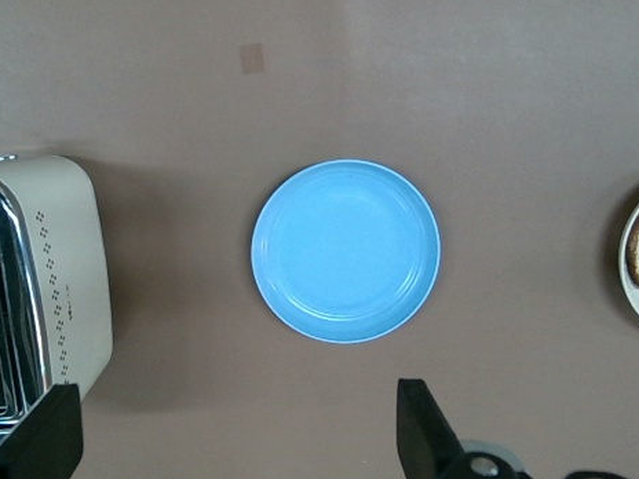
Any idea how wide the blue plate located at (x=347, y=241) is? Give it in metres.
0.198

